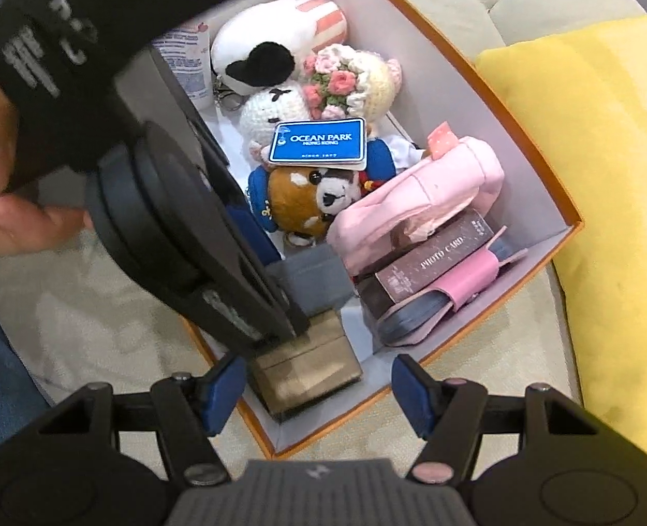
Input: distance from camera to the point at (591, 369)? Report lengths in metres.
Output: about 0.277 metres
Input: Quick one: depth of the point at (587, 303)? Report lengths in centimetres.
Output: about 27.9 centimetres
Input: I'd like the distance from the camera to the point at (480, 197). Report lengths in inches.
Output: about 8.9 inches
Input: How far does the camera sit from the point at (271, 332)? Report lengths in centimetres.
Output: about 15.6 centimetres
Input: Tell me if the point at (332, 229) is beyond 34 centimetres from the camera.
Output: no
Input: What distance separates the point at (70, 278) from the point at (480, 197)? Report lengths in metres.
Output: about 0.320 metres
